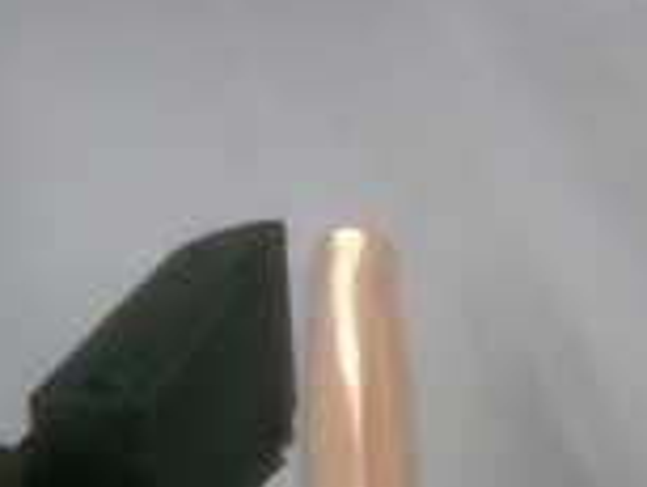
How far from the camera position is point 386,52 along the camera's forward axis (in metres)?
0.222

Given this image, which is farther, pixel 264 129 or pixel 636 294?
pixel 264 129

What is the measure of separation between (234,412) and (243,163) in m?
0.131

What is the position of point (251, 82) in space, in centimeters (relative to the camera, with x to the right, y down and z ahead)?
(-1.6, -3.8, 22.3)

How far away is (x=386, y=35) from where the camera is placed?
224mm

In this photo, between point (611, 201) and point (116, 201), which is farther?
point (116, 201)

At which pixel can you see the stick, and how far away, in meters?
(357, 442), 0.171 meters

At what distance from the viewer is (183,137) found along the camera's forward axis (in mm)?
218

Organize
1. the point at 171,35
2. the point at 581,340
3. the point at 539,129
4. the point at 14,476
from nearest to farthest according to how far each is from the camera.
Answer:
the point at 14,476 → the point at 581,340 → the point at 539,129 → the point at 171,35

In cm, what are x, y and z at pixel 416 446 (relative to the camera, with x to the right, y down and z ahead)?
(1.8, 3.8, 17.3)

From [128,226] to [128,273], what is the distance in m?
0.011

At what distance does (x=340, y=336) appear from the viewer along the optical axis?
0.595 ft

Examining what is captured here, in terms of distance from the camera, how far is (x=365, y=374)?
0.177 meters

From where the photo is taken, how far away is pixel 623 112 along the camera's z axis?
20.3 cm

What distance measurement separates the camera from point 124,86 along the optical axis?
0.749 feet

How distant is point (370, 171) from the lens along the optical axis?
0.205 m

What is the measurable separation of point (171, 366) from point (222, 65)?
0.163 metres

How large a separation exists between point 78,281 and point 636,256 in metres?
0.116
